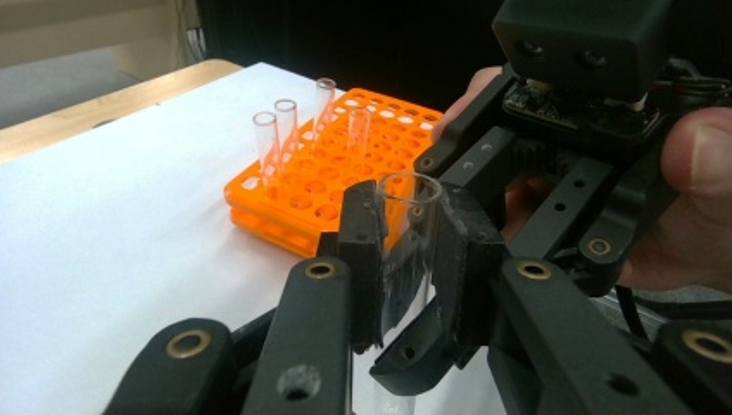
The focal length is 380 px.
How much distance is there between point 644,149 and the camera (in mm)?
107

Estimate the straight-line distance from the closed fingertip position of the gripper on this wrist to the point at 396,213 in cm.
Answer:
2.3

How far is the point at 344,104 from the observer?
1.375ft

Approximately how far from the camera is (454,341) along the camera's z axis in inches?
3.18

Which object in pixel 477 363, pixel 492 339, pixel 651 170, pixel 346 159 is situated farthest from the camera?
pixel 346 159

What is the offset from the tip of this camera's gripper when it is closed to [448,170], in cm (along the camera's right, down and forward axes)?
(2.0, -2.0, 2.2)

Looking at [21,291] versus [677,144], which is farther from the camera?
[21,291]

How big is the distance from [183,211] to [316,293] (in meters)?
0.304

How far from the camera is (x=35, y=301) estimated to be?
248 millimetres

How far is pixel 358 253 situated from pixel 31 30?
1699 millimetres

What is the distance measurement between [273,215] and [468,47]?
35.56 inches

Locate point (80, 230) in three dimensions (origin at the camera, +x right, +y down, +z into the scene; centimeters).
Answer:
(-22.9, 2.0, 29.9)

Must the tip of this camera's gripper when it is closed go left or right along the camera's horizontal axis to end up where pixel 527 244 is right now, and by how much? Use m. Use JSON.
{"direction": "right", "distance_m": 0.035}

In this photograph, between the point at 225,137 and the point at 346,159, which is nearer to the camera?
the point at 346,159

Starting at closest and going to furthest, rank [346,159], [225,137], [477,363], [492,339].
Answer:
[492,339] < [477,363] < [346,159] < [225,137]

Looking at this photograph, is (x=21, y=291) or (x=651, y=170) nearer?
(x=651, y=170)

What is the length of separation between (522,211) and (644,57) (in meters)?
0.075

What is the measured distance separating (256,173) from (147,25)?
163.1 cm

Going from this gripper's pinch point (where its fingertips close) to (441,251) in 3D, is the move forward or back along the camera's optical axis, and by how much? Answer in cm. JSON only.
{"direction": "back", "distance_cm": 2.2}

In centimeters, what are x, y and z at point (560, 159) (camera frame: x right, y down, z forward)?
(6.8, -1.6, 12.8)

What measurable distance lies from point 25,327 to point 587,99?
1.077ft

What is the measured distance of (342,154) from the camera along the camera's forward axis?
0.341m

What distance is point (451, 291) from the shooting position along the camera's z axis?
8.1cm

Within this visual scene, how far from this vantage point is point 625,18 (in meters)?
0.095

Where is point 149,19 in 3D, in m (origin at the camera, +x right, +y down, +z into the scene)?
(-0.883, -0.767, 1.525)

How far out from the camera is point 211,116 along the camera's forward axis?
460 mm

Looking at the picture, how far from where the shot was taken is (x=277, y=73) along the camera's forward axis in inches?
22.67
